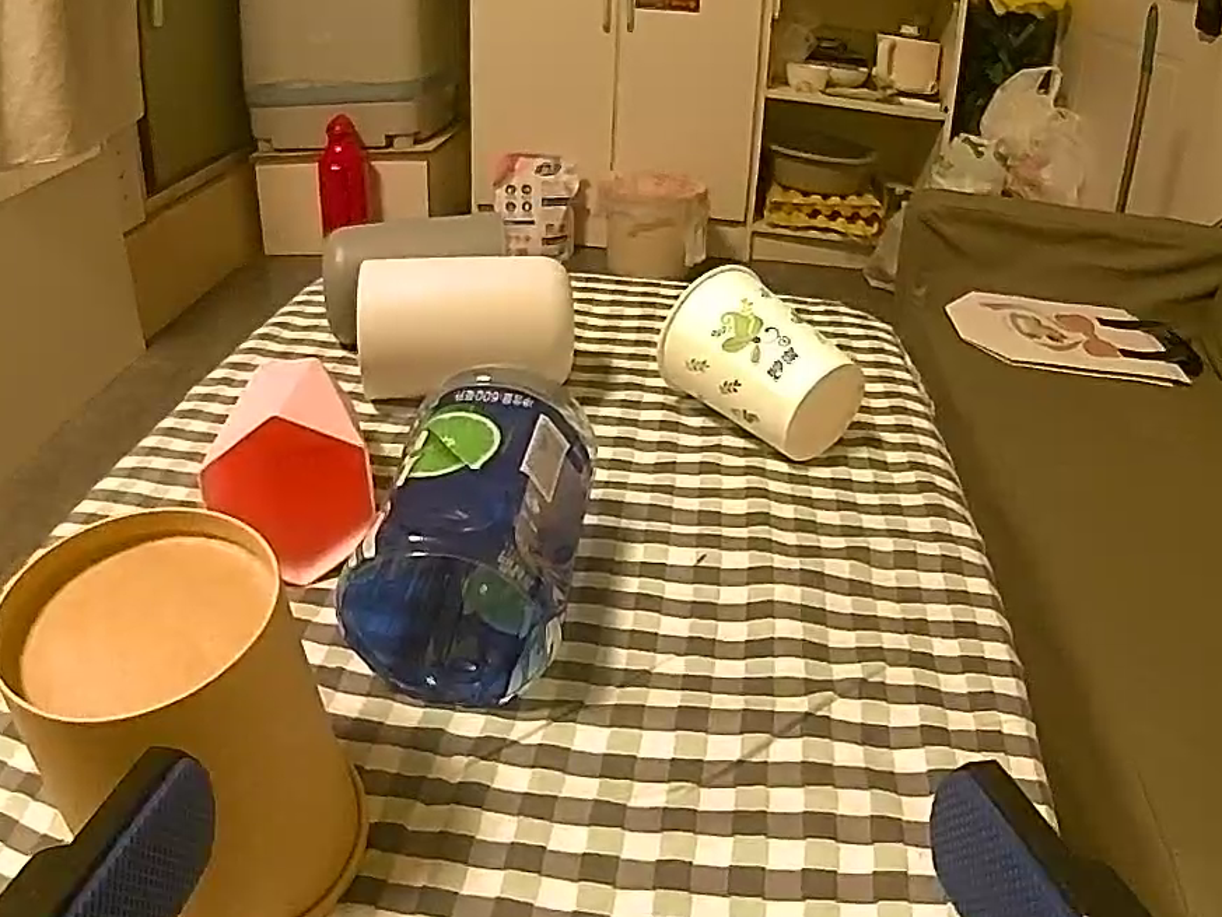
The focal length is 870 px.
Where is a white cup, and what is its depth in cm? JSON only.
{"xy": [464, 324], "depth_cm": 39.3}
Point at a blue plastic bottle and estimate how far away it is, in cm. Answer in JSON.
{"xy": [479, 534], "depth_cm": 23.9}
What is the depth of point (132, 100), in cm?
138.4
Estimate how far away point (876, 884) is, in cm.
21.1
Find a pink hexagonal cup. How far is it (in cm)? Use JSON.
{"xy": [287, 466], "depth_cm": 29.1}
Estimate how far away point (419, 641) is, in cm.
25.1
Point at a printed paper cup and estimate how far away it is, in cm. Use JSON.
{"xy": [760, 361], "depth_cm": 37.3}
